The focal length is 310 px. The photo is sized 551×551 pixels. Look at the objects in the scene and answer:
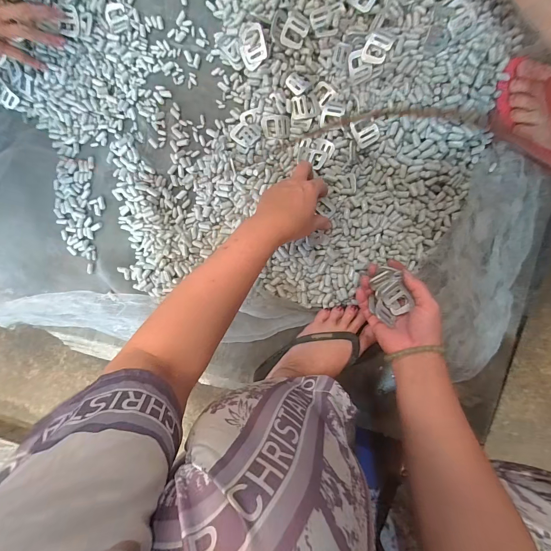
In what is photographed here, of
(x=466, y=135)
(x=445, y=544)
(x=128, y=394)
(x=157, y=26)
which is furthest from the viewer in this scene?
(x=157, y=26)

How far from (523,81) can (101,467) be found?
59.5 centimetres

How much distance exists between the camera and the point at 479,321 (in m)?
0.412

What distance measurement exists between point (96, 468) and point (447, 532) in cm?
29.1

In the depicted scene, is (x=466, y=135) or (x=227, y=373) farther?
(x=227, y=373)

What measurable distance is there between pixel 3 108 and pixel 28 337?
48.9 centimetres

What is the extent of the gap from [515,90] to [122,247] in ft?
2.058

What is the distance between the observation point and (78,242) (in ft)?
1.755

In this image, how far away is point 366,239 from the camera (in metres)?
0.464

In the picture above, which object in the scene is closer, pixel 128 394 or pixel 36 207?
pixel 128 394

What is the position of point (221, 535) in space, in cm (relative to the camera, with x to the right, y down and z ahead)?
(-2.4, 11.7, 13.7)

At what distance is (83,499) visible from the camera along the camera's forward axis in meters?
0.141

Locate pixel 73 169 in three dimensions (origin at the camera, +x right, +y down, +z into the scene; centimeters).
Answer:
(-34.9, -18.3, 52.9)

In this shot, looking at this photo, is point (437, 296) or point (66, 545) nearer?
point (66, 545)

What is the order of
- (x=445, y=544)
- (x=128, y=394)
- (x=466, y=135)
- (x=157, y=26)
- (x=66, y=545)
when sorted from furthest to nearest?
(x=157, y=26), (x=466, y=135), (x=445, y=544), (x=128, y=394), (x=66, y=545)

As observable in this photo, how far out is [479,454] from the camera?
294mm

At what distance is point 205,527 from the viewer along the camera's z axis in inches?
5.57

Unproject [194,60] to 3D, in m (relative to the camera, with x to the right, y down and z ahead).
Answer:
(-0.131, -0.348, 0.496)

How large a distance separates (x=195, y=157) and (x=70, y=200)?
9.10 inches

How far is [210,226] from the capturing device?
506 mm

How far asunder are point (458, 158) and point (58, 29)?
25.05 inches

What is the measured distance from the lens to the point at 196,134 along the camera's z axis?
1.672 feet

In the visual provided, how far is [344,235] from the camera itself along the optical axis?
0.461 meters
